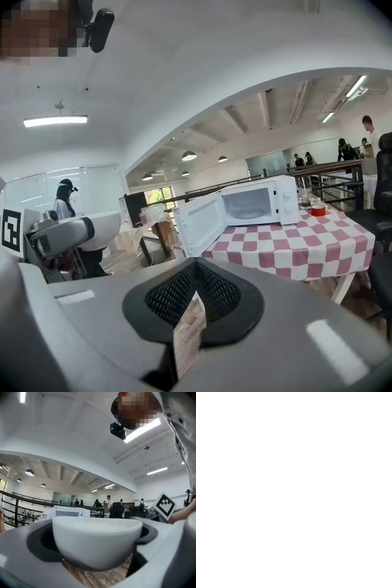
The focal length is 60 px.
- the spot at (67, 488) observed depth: 5.23 m.
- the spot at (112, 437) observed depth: 1.85 m.
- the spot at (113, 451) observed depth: 2.53 m.
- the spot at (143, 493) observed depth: 3.79 m.
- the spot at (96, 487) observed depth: 5.37 m.
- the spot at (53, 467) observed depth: 3.47 m.
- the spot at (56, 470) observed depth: 3.82 m.
